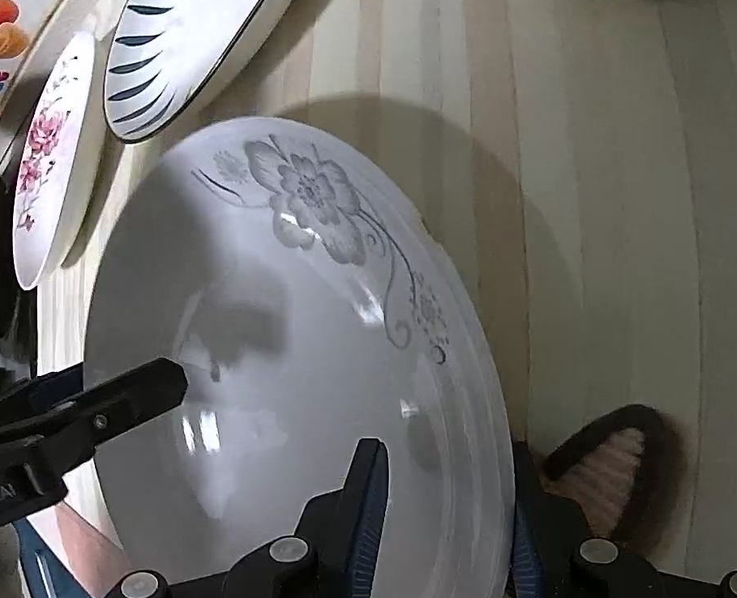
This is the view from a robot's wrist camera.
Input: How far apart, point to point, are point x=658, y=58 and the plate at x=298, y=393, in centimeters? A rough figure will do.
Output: 15 centimeters
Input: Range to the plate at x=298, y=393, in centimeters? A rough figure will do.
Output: 16 centimeters
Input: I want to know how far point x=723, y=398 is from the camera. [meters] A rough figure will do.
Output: 0.09 meters
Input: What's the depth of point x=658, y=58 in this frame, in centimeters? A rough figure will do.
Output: 10 centimeters
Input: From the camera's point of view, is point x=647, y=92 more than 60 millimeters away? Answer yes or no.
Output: Yes
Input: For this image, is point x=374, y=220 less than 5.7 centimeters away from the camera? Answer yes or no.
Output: No
